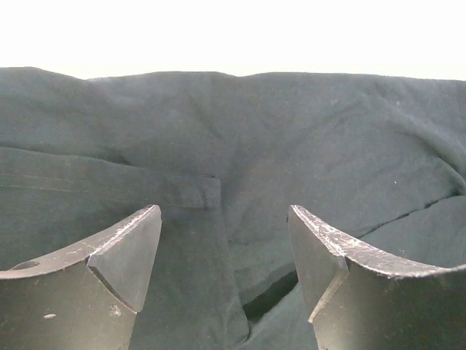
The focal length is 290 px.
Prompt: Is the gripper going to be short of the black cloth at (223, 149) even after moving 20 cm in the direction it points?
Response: no

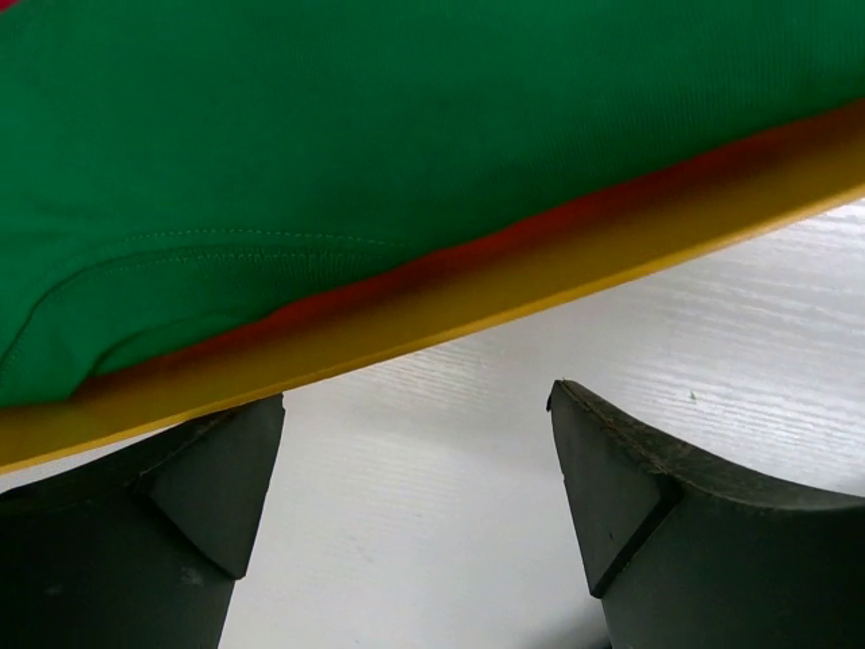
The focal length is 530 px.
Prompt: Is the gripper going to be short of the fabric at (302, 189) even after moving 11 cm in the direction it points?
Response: no

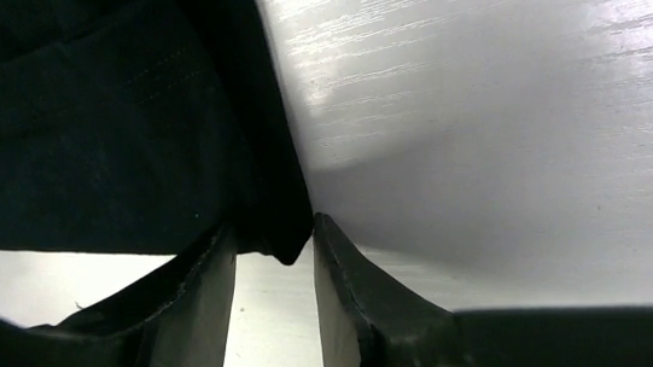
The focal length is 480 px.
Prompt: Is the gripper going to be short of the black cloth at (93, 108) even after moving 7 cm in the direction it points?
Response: no

